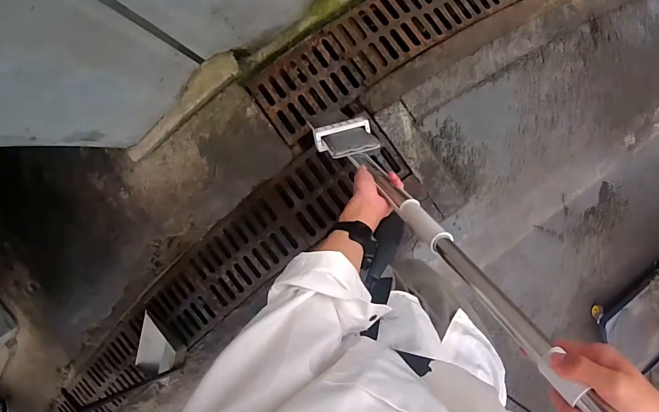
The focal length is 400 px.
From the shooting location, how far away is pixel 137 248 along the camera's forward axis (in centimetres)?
171.5

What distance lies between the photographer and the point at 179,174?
1614 millimetres

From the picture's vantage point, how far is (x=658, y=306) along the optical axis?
1.416 metres

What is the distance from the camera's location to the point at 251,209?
5.513ft

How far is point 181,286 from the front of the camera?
68.46 inches

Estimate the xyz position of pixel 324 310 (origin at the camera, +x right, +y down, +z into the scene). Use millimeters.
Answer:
(-8, 113, 425)

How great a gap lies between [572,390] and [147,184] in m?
1.742

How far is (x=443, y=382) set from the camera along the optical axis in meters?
0.385

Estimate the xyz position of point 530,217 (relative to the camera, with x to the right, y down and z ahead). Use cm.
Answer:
(86.6, 3.5, 155.9)

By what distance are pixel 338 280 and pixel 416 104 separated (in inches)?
49.04

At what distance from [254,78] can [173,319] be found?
3.756ft

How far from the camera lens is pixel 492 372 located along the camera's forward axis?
20.64 inches

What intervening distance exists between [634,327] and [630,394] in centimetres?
182.0

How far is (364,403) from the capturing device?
0.267 m

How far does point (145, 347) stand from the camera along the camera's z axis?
1763mm

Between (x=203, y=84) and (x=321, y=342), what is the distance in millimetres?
1330

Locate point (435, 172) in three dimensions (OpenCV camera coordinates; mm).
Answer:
(420, -139, 1556)
